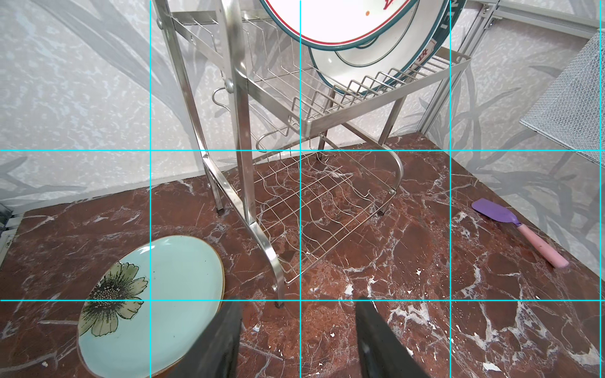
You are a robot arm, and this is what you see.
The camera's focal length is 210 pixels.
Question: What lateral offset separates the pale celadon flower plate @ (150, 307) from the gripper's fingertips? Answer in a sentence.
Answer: My estimate is 238 millimetres to the left.

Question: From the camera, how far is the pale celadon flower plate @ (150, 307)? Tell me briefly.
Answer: Close to 339 millimetres.

